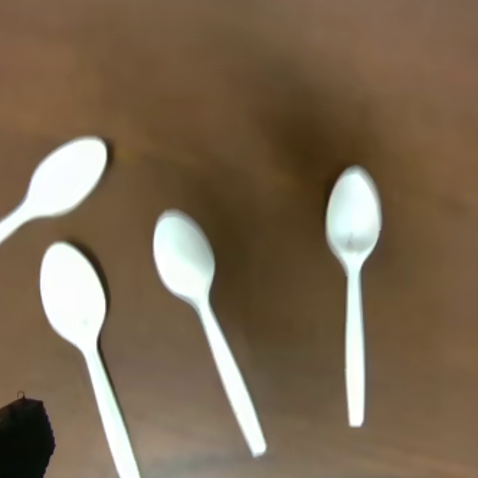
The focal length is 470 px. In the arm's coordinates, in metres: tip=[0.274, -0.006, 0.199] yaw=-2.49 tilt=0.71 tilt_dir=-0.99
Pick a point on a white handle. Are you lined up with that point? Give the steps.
White handle: pixel (232, 379)
Going straight down, the gripper lands at: (239, 394)
Offset right in the image ≈ -0.004 m
Offset up in the image ≈ 0.009 m
Image right, in the arm's axes = (cos(yaw), sin(yaw)) = (cos(-2.49), sin(-2.49)) = (-0.795, -0.606)
Image up, in the arm's axes = (-sin(yaw), cos(yaw)) = (0.606, -0.795)
Move = offset right · image right + offset up · image up = -0.004 · (-0.795, -0.606) + 0.009 · (0.606, -0.795) = (0.009, -0.005) m
Goal = tip + move = (0.274, -0.006) + (0.009, -0.005) = (0.283, -0.011) m
Length of the move = √(0.009² + (-0.005)²) = 0.010 m
Lined up (within 0.02 m)? 0.010 < 0.02, so yes
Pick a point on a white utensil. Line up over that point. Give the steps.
White utensil: pixel (68, 172)
Going straight down, the gripper lands at: (239, 394)
Offset right in the image ≈ -0.120 m
Offset up in the image ≈ 0.144 m
Image right, in the arm's axes = (cos(yaw), sin(yaw)) = (cos(-2.49), sin(-2.49)) = (-0.795, -0.606)
Image up, in the arm's axes = (-sin(yaw), cos(yaw)) = (0.606, -0.795)
Move = offset right · image right + offset up · image up = -0.120 · (-0.795, -0.606) + 0.144 · (0.606, -0.795) = (0.183, -0.042) m
Goal = tip + move = (0.274, -0.006) + (0.183, -0.042) = (0.457, -0.048) m
Length of the move = √(0.183² + (-0.042)²) = 0.188 m
Lined up already (within 0.02 m)? 0.188 ≥ 0.02, so no
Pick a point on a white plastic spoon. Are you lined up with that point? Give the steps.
White plastic spoon: pixel (353, 210)
Going straight down, the gripper lands at: (239, 394)
Offset right in the image ≈ 0.075 m
Offset up in the image ≈ 0.123 m
Image right, in the arm's axes = (cos(yaw), sin(yaw)) = (cos(-2.49), sin(-2.49)) = (-0.795, -0.606)
Image up, in the arm's axes = (-sin(yaw), cos(yaw)) = (0.606, -0.795)
Move = offset right · image right + offset up · image up = 0.075 · (-0.795, -0.606) + 0.123 · (0.606, -0.795) = (0.015, -0.143) m
Goal = tip + move = (0.274, -0.006) + (0.015, -0.143) = (0.289, -0.149) m
Length of the move = √(0.015² + (-0.143)²) = 0.144 m
Lined up (within 0.02 m)? 0.144 ≥ 0.02, so no
